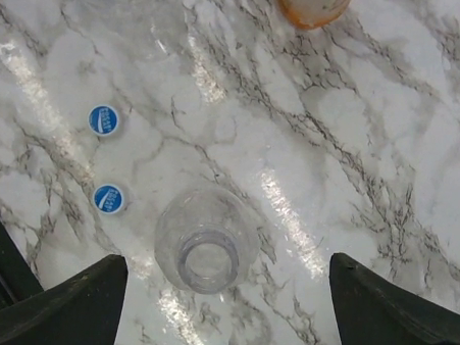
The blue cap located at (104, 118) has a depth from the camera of 35.5 cm.
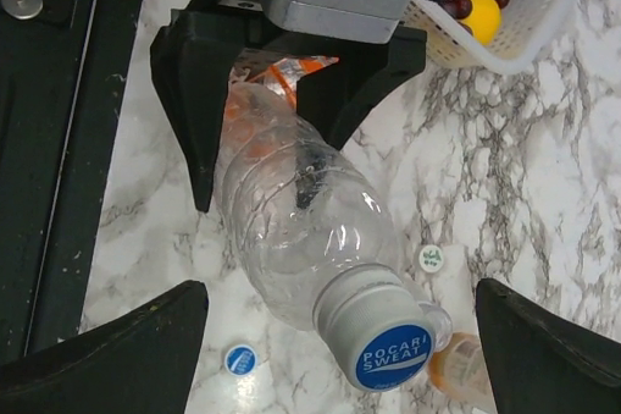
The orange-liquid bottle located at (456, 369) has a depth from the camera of 44.0 cm.
